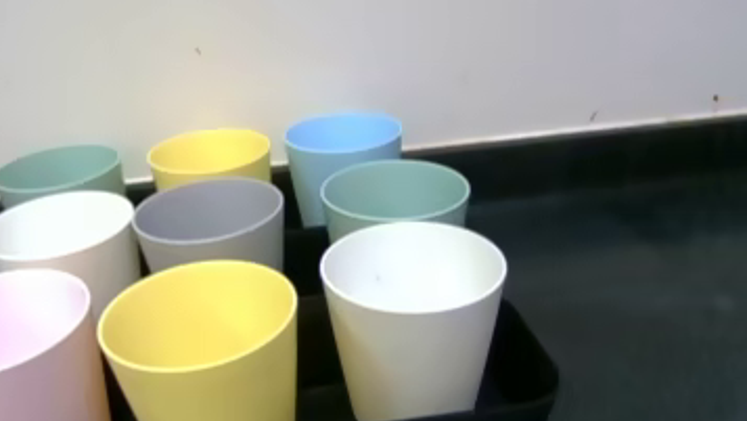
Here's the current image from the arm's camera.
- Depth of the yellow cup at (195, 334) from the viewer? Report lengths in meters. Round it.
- Approximately 0.29 m.
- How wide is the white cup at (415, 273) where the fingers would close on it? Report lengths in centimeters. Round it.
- It's about 6 cm across.
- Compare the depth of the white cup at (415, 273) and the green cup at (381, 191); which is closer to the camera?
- The white cup is closer.
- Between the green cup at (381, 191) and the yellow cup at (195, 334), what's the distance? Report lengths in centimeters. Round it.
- Around 14 cm, point to point.
